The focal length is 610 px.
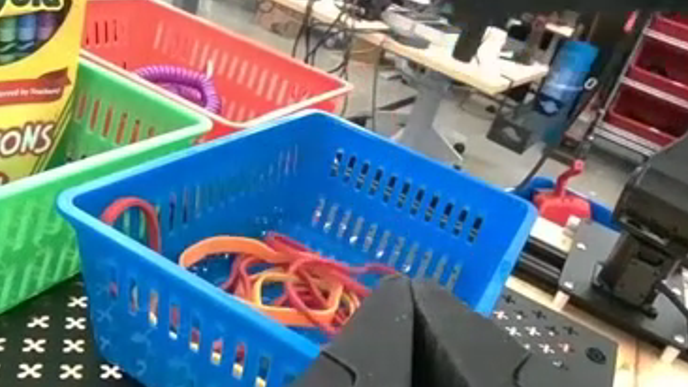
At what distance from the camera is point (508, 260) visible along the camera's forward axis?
0.657 feet

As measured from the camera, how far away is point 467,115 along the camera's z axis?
11.496ft

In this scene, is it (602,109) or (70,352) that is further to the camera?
(602,109)

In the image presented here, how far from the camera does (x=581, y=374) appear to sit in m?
0.258

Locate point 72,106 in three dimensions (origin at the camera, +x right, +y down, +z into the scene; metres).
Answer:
(-0.113, -0.036, 0.255)

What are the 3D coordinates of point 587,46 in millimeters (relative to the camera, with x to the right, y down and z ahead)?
(1424, -862, 3537)

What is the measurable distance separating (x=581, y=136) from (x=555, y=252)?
3.240m

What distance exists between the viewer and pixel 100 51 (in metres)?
0.354

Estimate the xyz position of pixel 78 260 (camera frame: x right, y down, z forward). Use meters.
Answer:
(-0.091, 0.023, 0.210)

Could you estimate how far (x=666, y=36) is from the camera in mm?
3672

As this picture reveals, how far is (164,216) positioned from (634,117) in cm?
414.4

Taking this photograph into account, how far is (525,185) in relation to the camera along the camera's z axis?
2260mm

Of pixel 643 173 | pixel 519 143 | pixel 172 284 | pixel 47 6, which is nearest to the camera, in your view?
pixel 172 284

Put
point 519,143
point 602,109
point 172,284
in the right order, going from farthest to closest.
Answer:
point 602,109, point 519,143, point 172,284

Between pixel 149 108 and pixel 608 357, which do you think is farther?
pixel 608 357

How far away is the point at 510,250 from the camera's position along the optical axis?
0.675 feet

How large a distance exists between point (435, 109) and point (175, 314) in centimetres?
221.6

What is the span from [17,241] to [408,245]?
0.524 ft

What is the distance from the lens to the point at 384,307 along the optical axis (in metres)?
0.090

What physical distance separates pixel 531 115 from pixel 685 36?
7.069 feet

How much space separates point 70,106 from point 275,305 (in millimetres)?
115

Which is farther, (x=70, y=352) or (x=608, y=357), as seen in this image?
(x=608, y=357)

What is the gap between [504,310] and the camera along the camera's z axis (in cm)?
28.6
